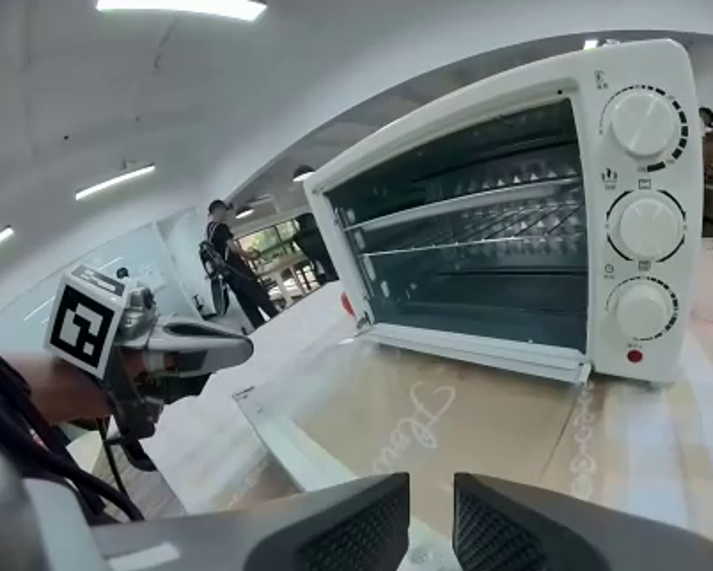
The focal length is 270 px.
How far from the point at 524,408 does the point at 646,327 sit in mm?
128

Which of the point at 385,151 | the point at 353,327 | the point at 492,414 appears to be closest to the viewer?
the point at 492,414

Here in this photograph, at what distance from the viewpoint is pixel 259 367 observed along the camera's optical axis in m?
0.562

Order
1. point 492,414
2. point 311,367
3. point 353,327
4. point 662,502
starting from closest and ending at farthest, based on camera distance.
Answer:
point 662,502, point 492,414, point 311,367, point 353,327

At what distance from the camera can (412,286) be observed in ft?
1.590

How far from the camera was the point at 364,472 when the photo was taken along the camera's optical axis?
20.7 centimetres

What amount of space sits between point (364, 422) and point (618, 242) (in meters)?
0.290

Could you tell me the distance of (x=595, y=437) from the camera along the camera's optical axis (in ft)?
0.418

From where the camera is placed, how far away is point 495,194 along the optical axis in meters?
0.214

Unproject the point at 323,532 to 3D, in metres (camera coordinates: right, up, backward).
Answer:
(-0.014, -0.066, -0.057)

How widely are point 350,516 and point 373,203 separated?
0.422m

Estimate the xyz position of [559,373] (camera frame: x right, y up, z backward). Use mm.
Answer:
(182, -75, -186)

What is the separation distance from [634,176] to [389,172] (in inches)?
11.22

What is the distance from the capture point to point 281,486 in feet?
0.759

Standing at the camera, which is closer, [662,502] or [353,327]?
[662,502]

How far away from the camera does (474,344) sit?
27.7 cm

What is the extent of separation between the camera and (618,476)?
0.092 meters

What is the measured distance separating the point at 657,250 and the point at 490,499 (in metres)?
0.176

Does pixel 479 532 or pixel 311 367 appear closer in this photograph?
pixel 479 532

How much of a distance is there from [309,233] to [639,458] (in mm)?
3086

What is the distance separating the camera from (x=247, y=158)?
160.94 inches

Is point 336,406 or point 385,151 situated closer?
point 385,151

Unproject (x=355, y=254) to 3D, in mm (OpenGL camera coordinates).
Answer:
(-2, 46, -413)
